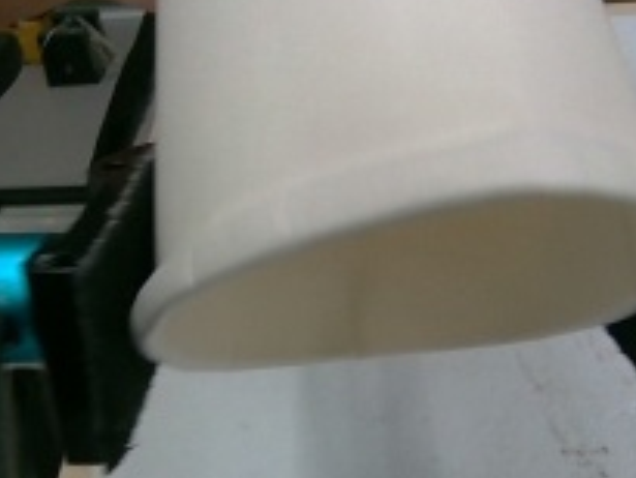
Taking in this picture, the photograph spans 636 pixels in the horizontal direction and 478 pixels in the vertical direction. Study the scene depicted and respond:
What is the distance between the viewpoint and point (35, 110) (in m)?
1.830

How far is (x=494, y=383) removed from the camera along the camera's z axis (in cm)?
22.3

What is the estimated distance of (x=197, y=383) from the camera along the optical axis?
0.230m

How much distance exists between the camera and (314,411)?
0.217m

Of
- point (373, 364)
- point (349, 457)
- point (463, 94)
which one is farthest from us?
point (373, 364)

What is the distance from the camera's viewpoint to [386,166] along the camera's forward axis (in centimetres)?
6.6

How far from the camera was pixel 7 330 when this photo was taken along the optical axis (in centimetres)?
8.1

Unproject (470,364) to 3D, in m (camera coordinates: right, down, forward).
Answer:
(0.052, 0.043, 0.230)

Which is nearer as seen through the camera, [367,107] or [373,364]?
[367,107]

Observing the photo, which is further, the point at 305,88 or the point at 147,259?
the point at 147,259

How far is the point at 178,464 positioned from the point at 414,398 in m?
0.076

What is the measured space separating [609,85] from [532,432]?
0.503ft

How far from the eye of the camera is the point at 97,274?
0.081 metres

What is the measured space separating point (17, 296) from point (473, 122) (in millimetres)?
57

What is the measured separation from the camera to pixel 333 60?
0.072 meters

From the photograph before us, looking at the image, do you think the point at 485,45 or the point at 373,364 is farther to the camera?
the point at 373,364

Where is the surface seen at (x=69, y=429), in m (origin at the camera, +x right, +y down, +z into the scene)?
(-0.030, 0.023, 0.083)

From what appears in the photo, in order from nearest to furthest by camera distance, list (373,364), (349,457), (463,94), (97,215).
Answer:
(463,94) → (97,215) → (349,457) → (373,364)

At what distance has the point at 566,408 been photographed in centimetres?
21.3

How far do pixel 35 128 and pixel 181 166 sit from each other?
71.59 inches

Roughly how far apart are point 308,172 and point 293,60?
0.014 meters

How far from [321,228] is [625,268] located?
4.6 cm

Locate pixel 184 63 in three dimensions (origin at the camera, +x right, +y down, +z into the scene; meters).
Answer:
(-0.017, -0.022, 0.085)
